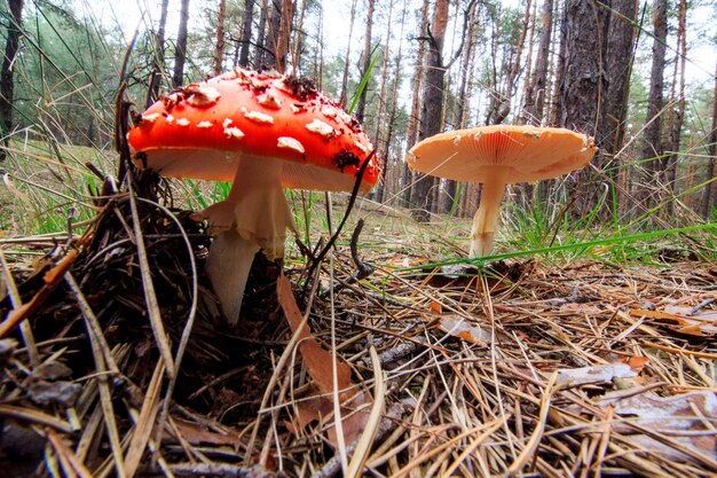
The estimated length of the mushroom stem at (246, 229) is 7.2 cm.
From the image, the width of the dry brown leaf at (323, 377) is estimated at 2.9 cm.
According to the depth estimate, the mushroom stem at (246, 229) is 18.6 cm from the camera.
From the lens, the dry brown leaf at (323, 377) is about 15.9 cm away.
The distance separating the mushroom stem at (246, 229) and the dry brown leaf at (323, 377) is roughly 6.9 cm.
